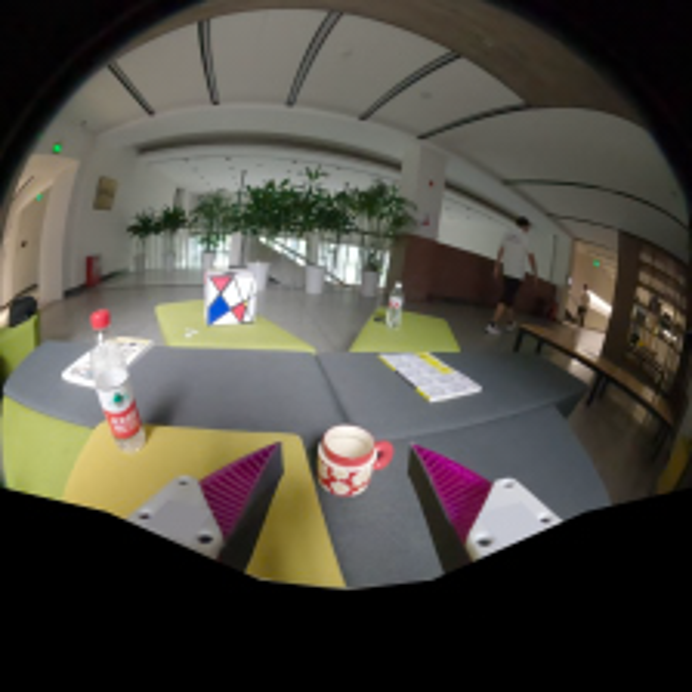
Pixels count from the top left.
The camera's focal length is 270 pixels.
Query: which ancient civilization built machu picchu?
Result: the inca
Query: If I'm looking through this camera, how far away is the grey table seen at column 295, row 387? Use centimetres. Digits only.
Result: 70
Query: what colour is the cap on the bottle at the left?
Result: the cap is red.
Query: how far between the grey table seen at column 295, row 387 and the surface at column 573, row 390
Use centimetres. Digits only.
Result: 123
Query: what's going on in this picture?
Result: a gripper is reaching toward a patterned mug on a grey and yellow surface in a big indoor lobby, with bottles, papers, potted plants and a person walking in the background.
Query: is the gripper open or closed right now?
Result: it's open
